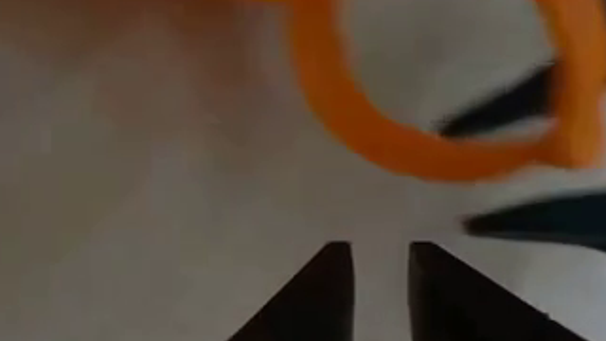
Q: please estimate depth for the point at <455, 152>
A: ~11.3 cm.
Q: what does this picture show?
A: a blurry view of an orange loop and some dark pointed shapes over a pale surface, with dark gripper fingers at the bottom edge.
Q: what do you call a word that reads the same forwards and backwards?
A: a palindrome
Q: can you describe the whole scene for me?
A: it's a dim, blurry close-up of a pale greyish surface with a curved orange loop near the top right. two dark pointed shapes come in from the right side, and a pair of dark gripper fingers shows at the bottom. there's also a faint reddish brown tint in the top left.
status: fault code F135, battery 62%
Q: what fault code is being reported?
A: the fault code is F135.
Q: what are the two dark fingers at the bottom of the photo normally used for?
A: they're used for gripping and picking things up.
